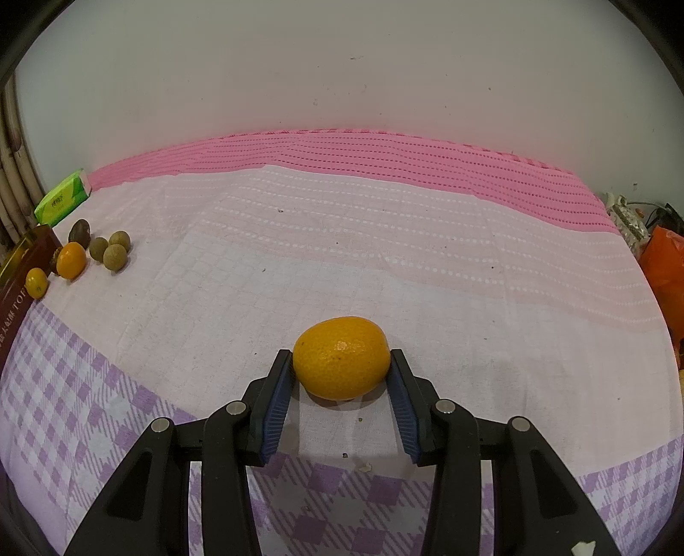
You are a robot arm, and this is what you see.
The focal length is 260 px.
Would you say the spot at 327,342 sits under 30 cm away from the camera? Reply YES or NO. YES.
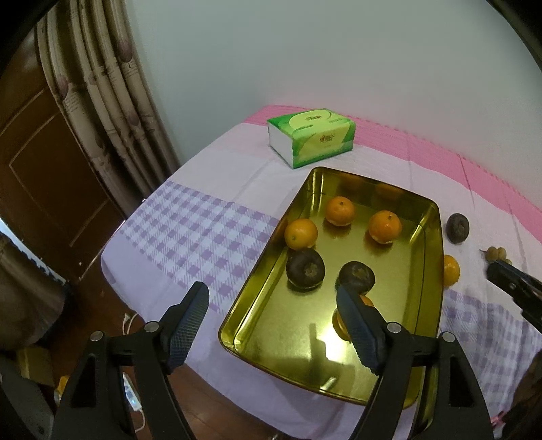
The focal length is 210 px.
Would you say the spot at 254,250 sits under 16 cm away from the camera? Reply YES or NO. NO.
